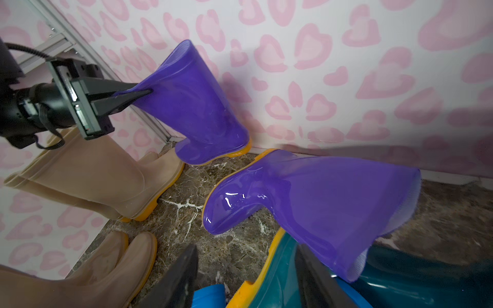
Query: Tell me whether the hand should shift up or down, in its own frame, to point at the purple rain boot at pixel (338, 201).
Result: down
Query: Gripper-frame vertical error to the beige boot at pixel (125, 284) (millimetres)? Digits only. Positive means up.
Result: -302
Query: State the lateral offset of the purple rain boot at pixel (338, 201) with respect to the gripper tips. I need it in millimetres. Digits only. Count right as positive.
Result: 118
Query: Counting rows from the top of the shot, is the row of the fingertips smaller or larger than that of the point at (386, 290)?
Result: smaller
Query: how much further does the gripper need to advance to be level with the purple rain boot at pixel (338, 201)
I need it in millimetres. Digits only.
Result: 110
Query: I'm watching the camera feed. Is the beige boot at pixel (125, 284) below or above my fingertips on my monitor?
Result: below
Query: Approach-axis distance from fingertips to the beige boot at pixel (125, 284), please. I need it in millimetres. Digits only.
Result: 146
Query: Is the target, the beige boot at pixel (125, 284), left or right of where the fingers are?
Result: left
